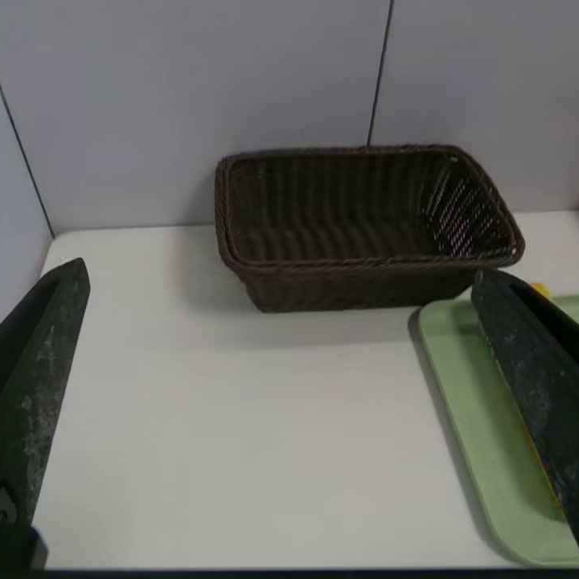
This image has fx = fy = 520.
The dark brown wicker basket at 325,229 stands 100 mm high.
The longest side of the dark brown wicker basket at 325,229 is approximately 293 mm.
